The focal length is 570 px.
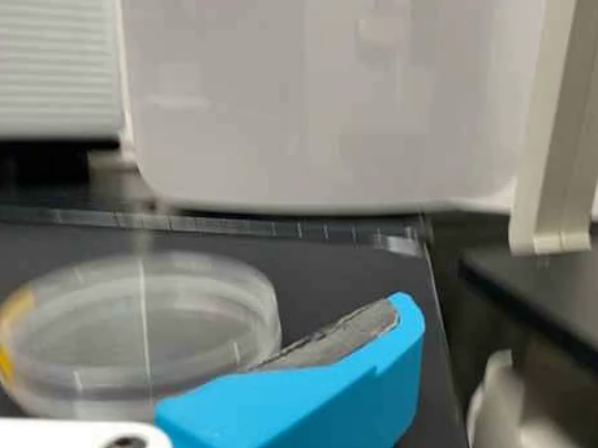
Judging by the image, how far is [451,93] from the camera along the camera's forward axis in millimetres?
340

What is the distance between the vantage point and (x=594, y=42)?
0.292m

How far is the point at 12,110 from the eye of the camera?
0.375m

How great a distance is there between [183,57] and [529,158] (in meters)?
0.199

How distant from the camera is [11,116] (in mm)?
376

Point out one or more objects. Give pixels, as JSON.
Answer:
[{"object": "dish", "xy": [140, 331]}]

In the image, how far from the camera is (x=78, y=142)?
416mm

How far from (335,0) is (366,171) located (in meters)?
0.098

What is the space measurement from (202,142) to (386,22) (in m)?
0.125

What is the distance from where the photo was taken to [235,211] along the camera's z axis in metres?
0.352

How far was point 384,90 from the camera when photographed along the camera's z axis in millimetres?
334

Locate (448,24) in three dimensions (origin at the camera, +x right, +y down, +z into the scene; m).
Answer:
(0.086, -0.115, 0.327)

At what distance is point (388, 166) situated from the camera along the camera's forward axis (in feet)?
1.146

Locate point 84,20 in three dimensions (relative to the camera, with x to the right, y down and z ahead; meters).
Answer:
(-0.137, -0.131, 0.381)

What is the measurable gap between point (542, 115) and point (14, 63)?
1.039ft
